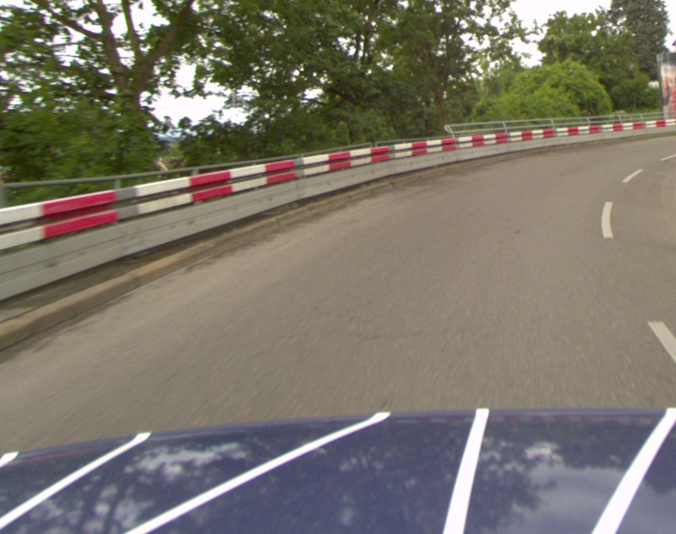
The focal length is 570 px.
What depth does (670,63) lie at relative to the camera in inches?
1143

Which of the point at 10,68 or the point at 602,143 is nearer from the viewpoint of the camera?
the point at 10,68

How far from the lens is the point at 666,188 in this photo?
11.5 m

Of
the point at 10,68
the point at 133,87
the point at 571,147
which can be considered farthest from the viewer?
the point at 571,147

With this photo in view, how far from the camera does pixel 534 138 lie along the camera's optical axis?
2099cm

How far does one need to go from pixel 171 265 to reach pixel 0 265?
6.52 ft

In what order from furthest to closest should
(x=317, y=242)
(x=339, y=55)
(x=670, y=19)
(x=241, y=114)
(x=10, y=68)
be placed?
(x=670, y=19)
(x=339, y=55)
(x=241, y=114)
(x=10, y=68)
(x=317, y=242)

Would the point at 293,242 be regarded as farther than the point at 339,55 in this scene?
No

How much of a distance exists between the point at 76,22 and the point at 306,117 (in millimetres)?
5593

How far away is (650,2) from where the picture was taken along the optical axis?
5608cm

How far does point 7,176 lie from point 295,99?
5.91 m

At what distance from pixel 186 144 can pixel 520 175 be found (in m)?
8.38

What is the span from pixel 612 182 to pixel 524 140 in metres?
8.30

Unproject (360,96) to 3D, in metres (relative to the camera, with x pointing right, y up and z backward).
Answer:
(0.76, 5.90, -19.80)

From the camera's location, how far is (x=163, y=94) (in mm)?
12436

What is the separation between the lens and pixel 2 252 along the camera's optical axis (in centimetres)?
545

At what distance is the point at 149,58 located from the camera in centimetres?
1311

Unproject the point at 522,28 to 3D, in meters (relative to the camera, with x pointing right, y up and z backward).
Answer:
(7.45, 9.60, -21.19)

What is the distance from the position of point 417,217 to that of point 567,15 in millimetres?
51752

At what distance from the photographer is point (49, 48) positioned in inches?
469

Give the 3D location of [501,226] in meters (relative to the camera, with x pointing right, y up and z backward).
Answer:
(2.49, 0.55, -8.52)

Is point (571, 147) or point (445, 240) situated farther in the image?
point (571, 147)

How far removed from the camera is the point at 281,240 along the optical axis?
27.6 ft
